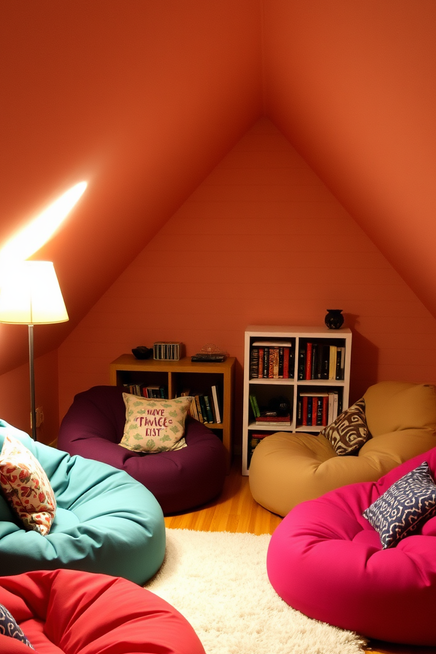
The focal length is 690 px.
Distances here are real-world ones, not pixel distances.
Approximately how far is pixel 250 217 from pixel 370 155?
78.6 inches

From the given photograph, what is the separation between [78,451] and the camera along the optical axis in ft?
13.6

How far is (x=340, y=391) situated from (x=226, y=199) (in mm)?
1622

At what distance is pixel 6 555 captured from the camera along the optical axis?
275 centimetres

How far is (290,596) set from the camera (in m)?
2.89

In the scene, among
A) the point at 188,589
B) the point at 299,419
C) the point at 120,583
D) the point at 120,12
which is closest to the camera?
the point at 120,12

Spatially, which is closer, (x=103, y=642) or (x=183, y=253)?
(x=103, y=642)

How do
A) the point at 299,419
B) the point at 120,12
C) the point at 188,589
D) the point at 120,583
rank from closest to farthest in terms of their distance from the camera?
1. the point at 120,12
2. the point at 120,583
3. the point at 188,589
4. the point at 299,419

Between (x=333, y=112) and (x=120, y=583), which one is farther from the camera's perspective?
(x=333, y=112)

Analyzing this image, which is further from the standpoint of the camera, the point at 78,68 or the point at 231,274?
the point at 231,274

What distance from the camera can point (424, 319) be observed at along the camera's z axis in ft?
16.6

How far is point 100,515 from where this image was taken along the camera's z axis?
321 centimetres

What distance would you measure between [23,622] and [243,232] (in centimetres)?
339

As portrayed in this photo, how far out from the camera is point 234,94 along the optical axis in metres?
3.92

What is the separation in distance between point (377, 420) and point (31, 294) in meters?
2.31

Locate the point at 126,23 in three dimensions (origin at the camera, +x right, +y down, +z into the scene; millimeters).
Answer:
(-276, -911, 2141)

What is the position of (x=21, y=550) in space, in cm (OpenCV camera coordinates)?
(-81, 92, 277)

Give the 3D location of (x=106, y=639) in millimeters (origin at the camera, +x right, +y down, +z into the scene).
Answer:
(-359, 1004, 2144)

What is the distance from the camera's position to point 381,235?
4.51 m

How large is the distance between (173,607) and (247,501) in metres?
1.95

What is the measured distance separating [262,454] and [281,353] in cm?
85

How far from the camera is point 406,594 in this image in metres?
2.60

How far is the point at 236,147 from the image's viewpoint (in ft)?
16.8
